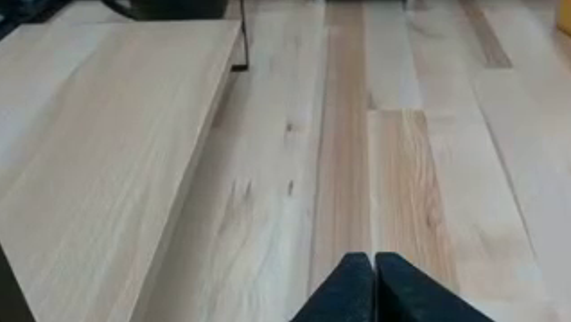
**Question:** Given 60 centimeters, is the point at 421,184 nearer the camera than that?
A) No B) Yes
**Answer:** B

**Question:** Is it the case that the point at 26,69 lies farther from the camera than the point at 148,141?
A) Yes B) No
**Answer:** A

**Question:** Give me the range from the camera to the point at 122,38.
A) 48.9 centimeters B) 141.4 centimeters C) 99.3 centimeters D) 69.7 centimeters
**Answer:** A

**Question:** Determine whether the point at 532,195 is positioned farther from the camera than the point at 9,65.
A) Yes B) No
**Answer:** B

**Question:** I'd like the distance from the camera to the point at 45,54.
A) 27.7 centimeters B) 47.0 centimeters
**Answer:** B

